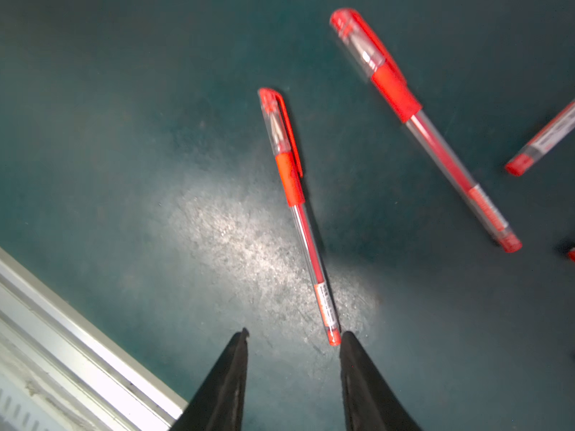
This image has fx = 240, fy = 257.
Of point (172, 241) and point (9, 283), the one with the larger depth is point (9, 283).
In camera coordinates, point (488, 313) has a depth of 5 inches.
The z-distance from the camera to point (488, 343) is 5 inches.
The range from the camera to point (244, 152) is 6 inches.
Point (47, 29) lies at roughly 7 inches from the camera.
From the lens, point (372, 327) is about 6 inches away.
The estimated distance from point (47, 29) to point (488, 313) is 13 inches.
